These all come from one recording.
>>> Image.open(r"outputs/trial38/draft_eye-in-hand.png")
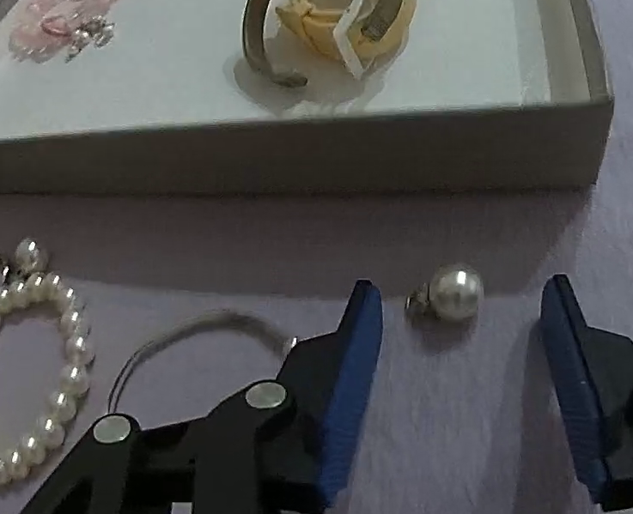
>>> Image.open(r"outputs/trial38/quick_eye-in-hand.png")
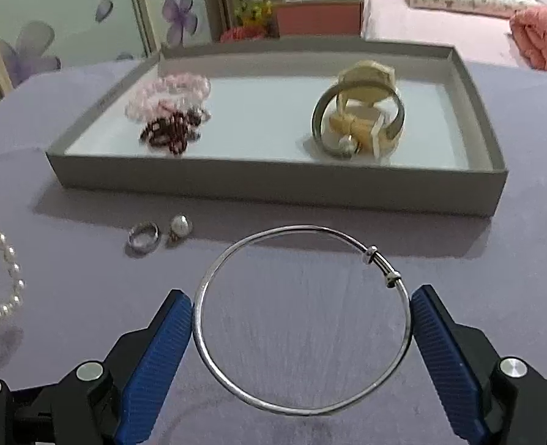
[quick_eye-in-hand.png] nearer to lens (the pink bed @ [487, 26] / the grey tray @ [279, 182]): The grey tray
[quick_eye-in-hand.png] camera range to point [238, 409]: 15.2 centimetres
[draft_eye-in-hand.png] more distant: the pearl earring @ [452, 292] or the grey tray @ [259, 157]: The grey tray
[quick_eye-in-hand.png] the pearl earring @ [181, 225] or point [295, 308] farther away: The pearl earring @ [181, 225]
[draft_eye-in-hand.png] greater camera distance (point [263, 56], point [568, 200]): Point [263, 56]
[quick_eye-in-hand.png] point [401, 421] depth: 13.7 centimetres
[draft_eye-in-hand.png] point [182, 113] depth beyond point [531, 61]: 3.5 centimetres
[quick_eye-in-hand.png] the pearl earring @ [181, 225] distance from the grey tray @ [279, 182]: 6.5 centimetres
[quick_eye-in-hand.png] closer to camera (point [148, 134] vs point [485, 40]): Point [148, 134]
